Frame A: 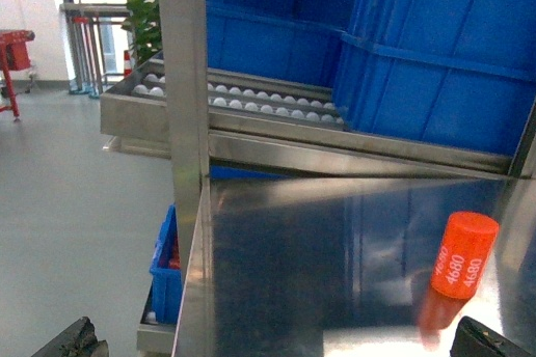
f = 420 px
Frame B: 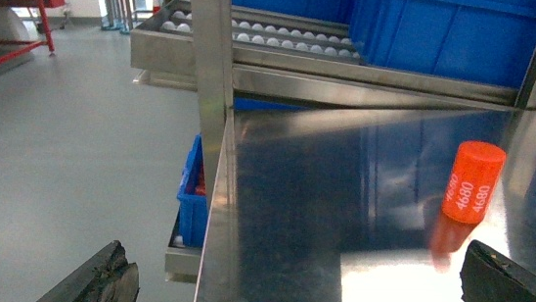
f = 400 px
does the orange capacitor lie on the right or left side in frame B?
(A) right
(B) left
A
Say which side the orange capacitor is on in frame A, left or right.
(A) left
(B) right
B
